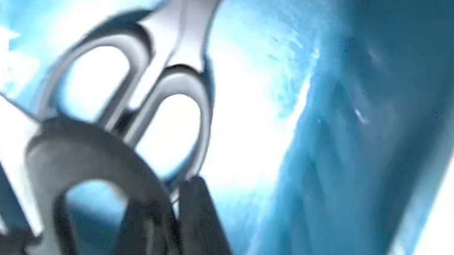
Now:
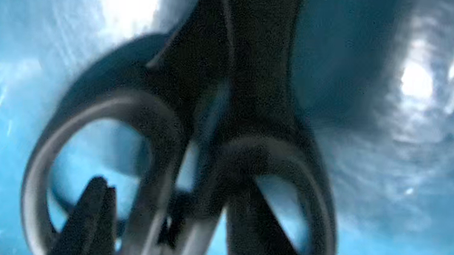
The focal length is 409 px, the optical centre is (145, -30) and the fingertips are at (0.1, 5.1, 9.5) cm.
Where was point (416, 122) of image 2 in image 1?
[258, 85]
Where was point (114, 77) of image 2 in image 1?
[118, 25]
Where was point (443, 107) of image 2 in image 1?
[272, 80]
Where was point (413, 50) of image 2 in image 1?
[262, 45]
